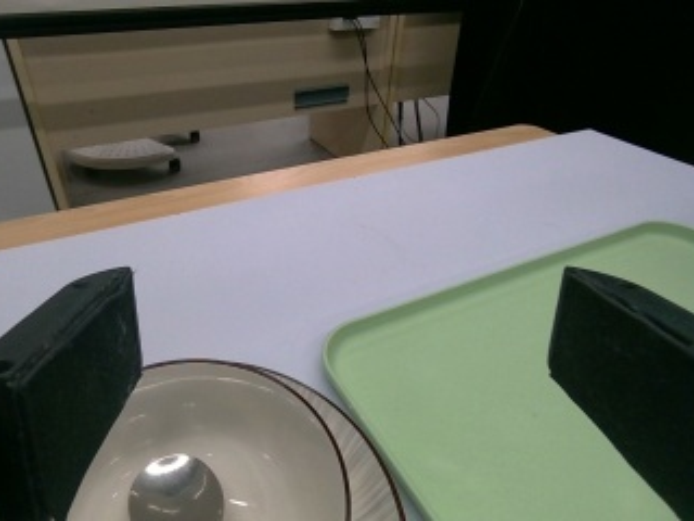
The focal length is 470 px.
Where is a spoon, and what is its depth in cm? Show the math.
Pixel: (176, 491)
Endpoints: (131, 487), (220, 487)
Size in the image = 220 − 131 = 89 px
True size ≈ 3.5 cm
Distance = focal length × true size ÷ size in the image = 470 × 3.5 ÷ 89 = 18.5 cm
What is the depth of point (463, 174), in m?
0.53
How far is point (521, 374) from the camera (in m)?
0.29
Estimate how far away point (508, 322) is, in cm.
32.6
